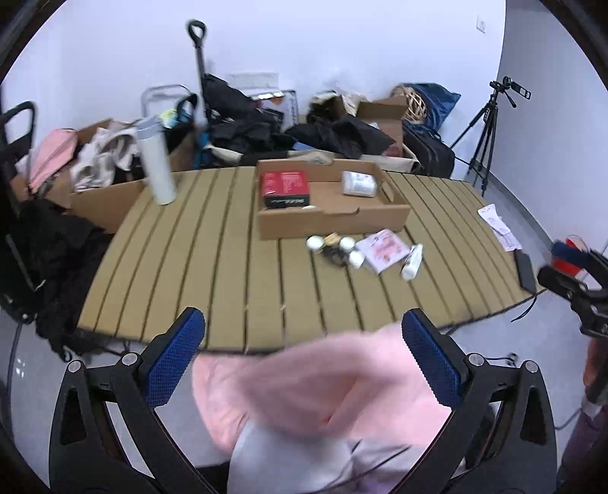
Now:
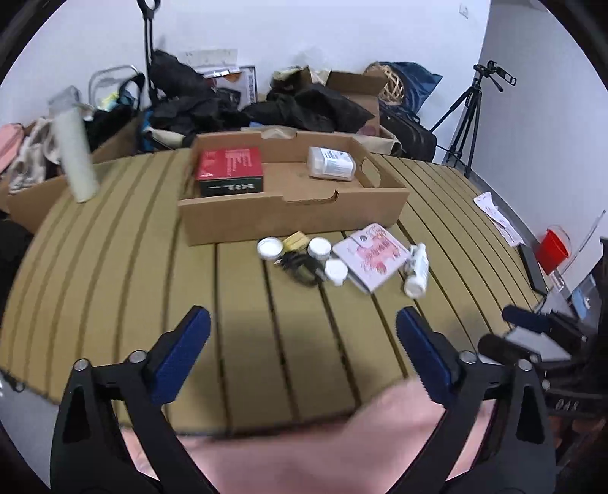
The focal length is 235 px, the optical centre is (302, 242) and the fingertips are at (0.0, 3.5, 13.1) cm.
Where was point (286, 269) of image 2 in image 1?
[325, 256]
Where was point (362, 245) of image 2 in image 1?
[375, 243]
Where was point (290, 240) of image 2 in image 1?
[328, 238]
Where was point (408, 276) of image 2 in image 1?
[405, 265]
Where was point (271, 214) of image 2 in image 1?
[316, 221]
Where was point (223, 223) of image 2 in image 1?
[284, 226]
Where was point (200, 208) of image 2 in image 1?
[271, 216]
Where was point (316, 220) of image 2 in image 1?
[346, 226]
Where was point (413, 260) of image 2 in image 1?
[410, 255]
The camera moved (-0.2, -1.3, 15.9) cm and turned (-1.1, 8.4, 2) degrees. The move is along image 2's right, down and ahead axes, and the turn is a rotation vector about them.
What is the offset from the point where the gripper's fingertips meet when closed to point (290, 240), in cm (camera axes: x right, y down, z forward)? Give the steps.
In image 1: (328, 238)
Lens distortion: small
Without the rotation = (328, 238) rotated by (1.1, -8.4, -2) degrees = (293, 233)
Disparity in y = 233 - 240 = -7 px, too small to triangulate
Depth by eye ≈ 29.3 cm
Right of the camera = (x - centre x) · depth / focal length = (290 - 302) · 29.3 / 235 = -1.5 cm
Down from the camera = (y - centre y) · depth / focal length = (240 - 242) · 29.3 / 235 = -0.2 cm
Offset = (right, down, depth) - fingertips = (-1.5, -0.2, 29.3) - (0.0, 3.5, 13.1) = (-1.5, -3.7, 16.2) cm
Is that point where the fingertips would close? no
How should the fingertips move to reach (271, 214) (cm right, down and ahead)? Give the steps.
In image 1: (316, 221)
Lens distortion: too large to triangulate
Depth by eye ≈ 27.6 cm
Right of the camera = (x - centre x) · depth / focal length = (271 - 302) · 27.6 / 235 = -3.6 cm
Down from the camera = (y - centre y) · depth / focal length = (214 - 242) · 27.6 / 235 = -3.3 cm
Offset = (right, down, depth) - fingertips = (-3.6, -3.3, 27.6) - (0.0, 3.5, 13.1) = (-3.6, -6.8, 14.5) cm
Is that point where the fingertips would close? no
